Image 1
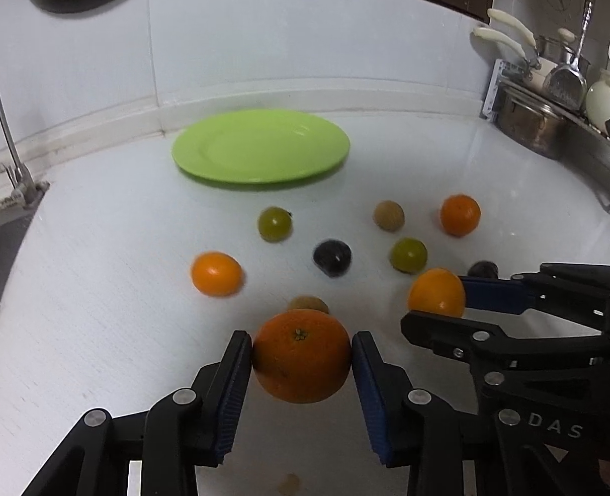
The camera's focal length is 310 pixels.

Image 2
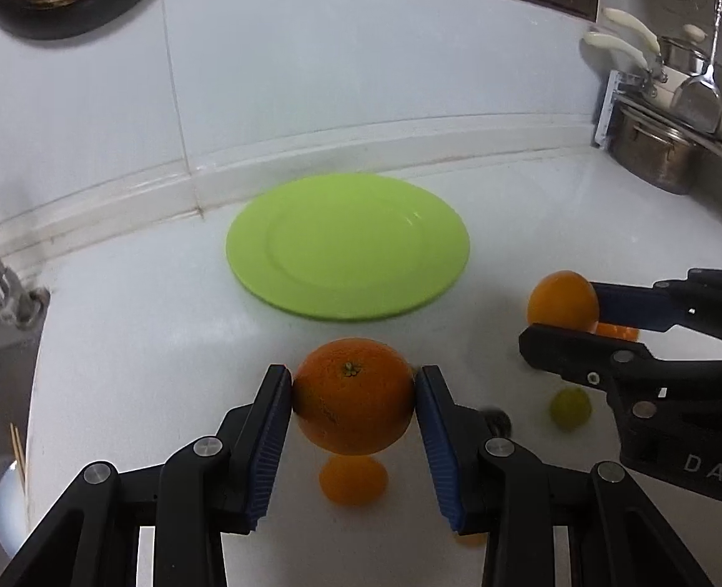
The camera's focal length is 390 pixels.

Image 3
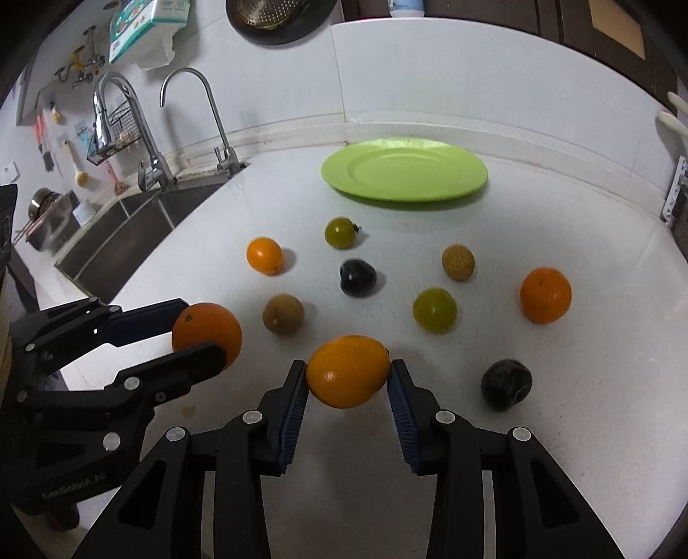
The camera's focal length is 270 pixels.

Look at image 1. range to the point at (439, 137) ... 482 millimetres
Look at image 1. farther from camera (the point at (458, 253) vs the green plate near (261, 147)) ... the green plate near (261, 147)
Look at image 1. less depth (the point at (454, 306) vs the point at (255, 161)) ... the point at (454, 306)
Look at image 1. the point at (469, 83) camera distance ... 585 millimetres
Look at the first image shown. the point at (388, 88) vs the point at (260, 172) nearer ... the point at (260, 172)
